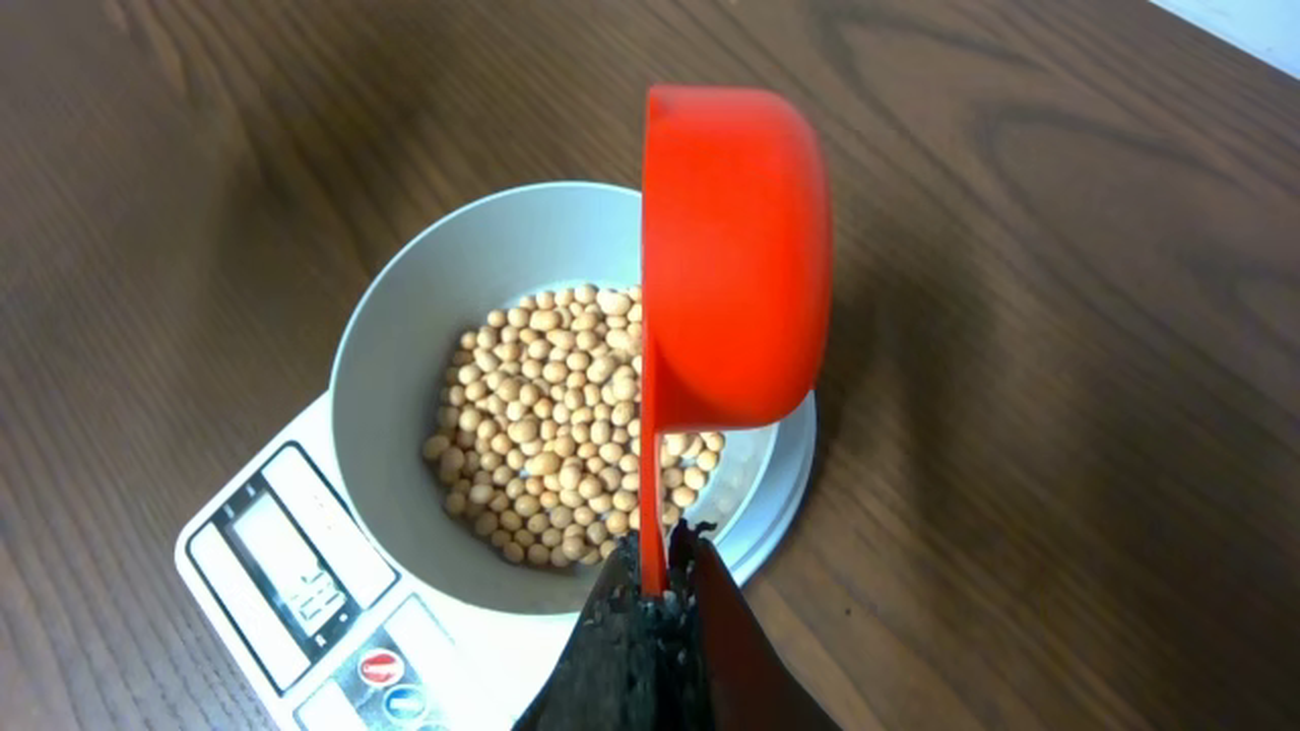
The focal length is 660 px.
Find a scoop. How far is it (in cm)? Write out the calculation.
Location: (734, 171)
Endpoints: (645, 339), (824, 341)
Span in pixels = sqrt((824 - 645)^2 + (341 - 339)^2) = 179 px
Real span: about 2.8 cm
Distance from the camera = focal length * real span / span in pixels = 660 * 2.8 / 179 = 10.3 cm
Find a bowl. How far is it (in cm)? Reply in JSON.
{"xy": [543, 236], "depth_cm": 20.7}
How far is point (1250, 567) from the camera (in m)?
0.22
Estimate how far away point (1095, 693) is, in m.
0.21
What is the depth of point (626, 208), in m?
0.19
